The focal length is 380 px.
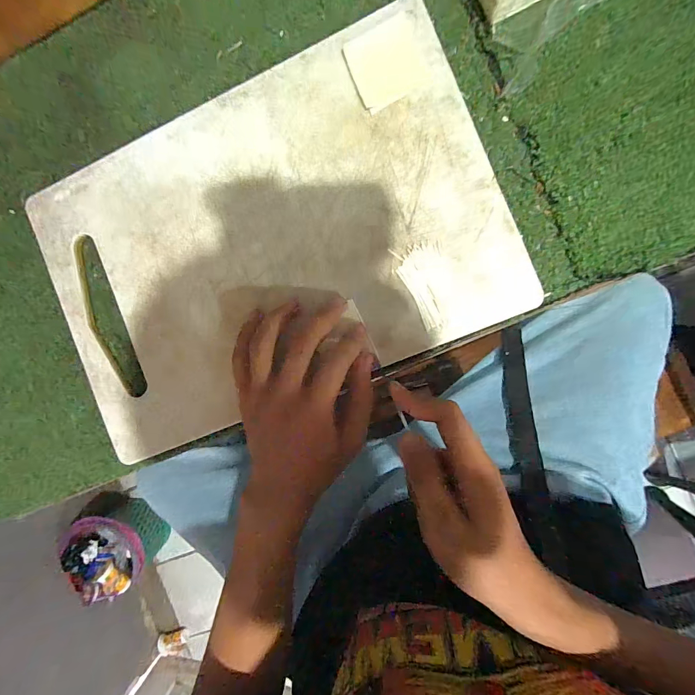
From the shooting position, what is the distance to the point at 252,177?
0.290 m

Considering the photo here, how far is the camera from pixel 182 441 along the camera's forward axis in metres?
0.299

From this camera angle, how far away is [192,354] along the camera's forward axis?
0.296 metres

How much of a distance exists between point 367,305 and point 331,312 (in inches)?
1.16

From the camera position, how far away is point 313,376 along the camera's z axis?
247 millimetres

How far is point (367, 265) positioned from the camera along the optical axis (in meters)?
0.282

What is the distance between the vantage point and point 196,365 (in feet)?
0.967

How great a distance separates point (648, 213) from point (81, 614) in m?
1.828

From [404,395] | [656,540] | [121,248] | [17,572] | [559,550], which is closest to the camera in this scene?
[404,395]

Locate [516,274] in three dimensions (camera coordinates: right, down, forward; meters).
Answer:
(0.116, -0.050, 0.272)

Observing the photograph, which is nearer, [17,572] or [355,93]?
[355,93]

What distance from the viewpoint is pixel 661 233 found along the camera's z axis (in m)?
0.269

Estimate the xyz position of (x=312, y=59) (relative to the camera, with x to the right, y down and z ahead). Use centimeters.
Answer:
(-2.6, -21.0, 28.9)

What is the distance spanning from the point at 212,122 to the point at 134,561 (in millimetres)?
1400

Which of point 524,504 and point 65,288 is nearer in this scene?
point 65,288

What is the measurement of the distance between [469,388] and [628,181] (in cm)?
27.3

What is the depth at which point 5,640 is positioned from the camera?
3.424ft

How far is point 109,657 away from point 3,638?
42.0 centimetres

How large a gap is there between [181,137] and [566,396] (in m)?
0.458

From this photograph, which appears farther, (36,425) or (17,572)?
(17,572)

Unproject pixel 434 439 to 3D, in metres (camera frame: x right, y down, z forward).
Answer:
(0.057, 0.061, 0.252)

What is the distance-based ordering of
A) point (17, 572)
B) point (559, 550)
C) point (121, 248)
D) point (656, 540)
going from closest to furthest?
point (121, 248) → point (559, 550) → point (17, 572) → point (656, 540)

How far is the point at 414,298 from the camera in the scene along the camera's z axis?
27.9cm
